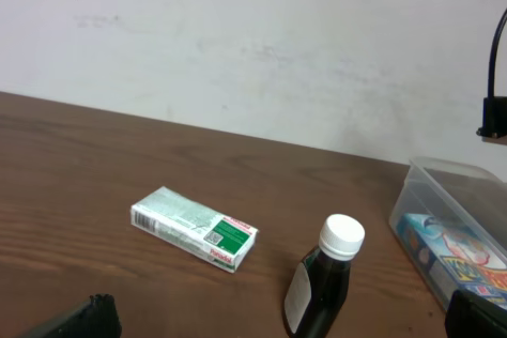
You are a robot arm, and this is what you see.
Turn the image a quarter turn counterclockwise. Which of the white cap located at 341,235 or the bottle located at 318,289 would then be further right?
The bottle.
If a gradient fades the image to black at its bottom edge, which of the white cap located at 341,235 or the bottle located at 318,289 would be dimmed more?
The bottle.
